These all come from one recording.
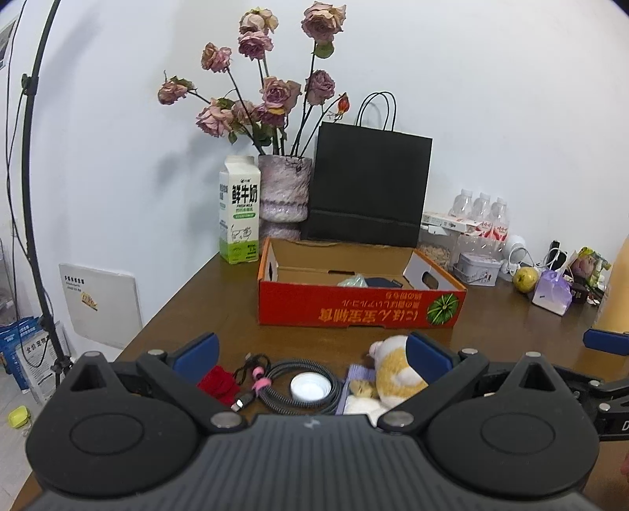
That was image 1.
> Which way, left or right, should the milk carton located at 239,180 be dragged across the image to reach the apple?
right
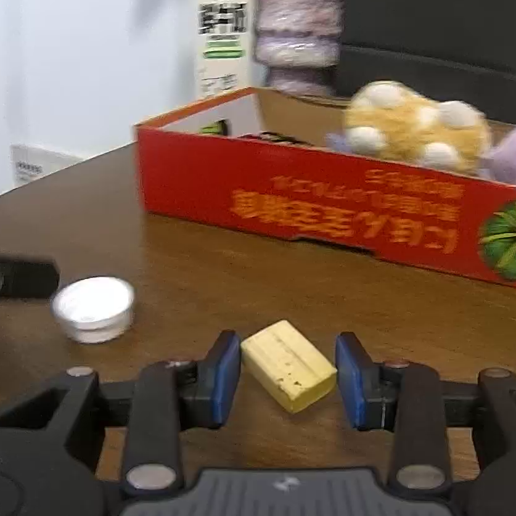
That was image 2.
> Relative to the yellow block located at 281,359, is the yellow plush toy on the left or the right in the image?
right
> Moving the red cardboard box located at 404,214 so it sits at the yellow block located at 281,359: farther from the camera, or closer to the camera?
closer
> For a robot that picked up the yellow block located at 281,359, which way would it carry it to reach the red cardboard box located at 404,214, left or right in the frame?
right
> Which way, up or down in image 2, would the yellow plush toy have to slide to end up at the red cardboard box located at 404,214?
down
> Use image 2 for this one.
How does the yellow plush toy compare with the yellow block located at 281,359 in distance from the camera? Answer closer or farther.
farther
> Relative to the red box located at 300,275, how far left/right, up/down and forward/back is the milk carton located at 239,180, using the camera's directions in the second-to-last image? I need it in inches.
left 5.0 inches, up 7.8 inches, back 1.0 inches
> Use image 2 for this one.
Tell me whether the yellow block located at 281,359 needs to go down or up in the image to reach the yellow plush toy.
up
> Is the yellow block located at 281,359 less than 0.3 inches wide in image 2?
no
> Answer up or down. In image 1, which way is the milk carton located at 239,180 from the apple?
up
